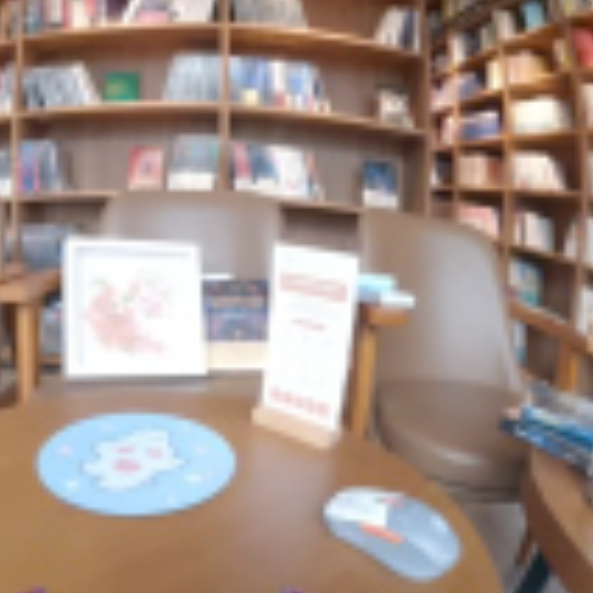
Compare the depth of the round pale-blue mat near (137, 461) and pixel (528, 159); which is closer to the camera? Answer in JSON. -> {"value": "round pale-blue mat near (137, 461)"}
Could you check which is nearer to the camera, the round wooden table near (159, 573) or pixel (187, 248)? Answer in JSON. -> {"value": "round wooden table near (159, 573)"}
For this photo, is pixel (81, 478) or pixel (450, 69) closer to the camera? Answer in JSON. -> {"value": "pixel (81, 478)"}
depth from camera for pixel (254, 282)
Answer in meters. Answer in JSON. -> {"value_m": 1.134}
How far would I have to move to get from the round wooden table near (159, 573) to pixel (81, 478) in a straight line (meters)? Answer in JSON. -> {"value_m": 0.149}
